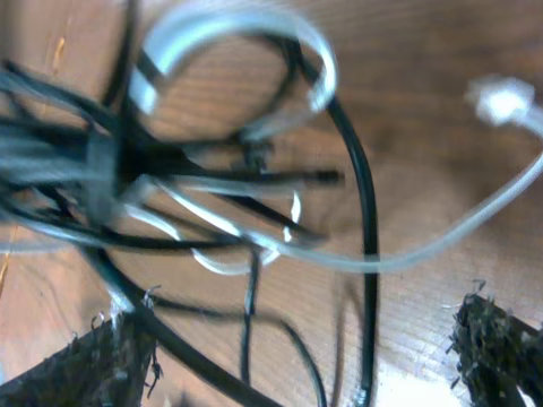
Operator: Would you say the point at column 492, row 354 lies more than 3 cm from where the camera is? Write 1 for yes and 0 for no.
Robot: 1
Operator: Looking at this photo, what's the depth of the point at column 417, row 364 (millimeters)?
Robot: approximately 160 mm
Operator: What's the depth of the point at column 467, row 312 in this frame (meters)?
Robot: approximately 0.083 m
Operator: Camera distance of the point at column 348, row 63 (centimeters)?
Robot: approximately 22.0 cm
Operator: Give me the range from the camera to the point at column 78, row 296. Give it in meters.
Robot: approximately 0.484 m
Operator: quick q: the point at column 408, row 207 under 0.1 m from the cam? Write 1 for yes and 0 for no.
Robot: 0
